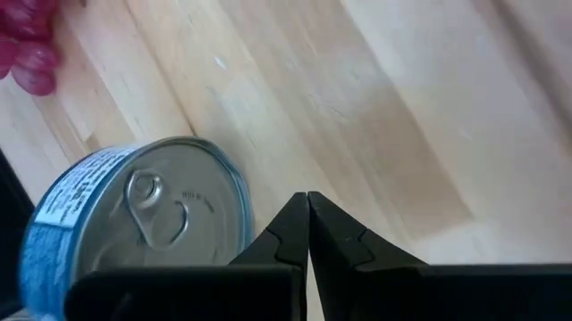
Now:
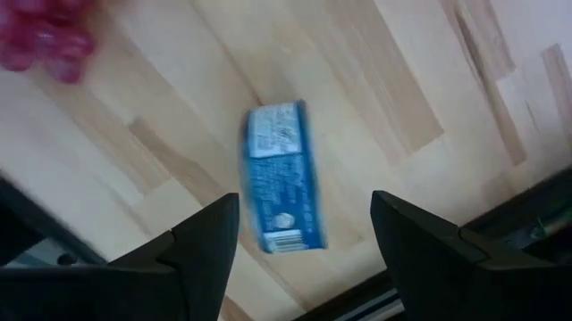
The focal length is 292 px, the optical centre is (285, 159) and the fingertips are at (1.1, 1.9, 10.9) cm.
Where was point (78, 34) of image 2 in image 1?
[43, 48]
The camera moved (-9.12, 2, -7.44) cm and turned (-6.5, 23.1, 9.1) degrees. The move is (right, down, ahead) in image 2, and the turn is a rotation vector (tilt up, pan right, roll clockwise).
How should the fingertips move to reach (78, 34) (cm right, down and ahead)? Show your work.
Same point in image 1: (43, 48)
Lens distortion: small
Without the rotation = (43, 48) rotated by (6.5, -23.1, -9.1) degrees = (-359, -5)
Parallax in x = -359 − 78 = -437 px
Pixels from centre = -359 − 285 = -644 px
Depth = (focal length × move right − pixels from centre × move ahead) / parallax = (292 × (-9.12) − (-644) × (-7.44)) / (-437) = (-2663.04 − 4791.36) / (-437) = -7454.4 / (-437) = 17.1 cm
Right of the camera ≈ -12.3 cm
Down from the camera ≈ -7.4 cm
From the fingertips = (right, down, depth) − fingertips = (-12.3, -7.4, 17.1) − (1.1, 1.9, 10.9) = (-13.4, -9.3, 6.2) cm
If I closed now, would that point be between the fingertips? no
